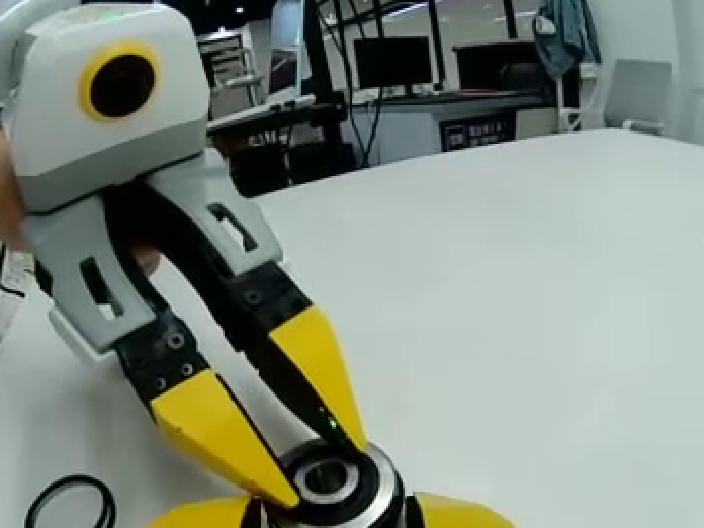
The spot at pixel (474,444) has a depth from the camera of 0.144 meters.
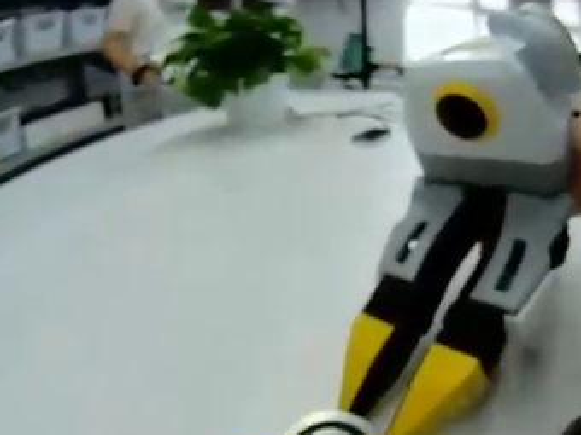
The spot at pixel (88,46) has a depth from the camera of 1.780 meters.
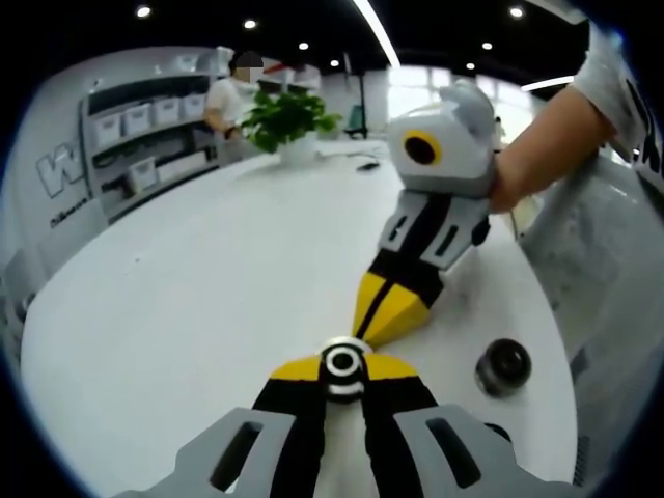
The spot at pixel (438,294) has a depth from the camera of 0.141 meters.
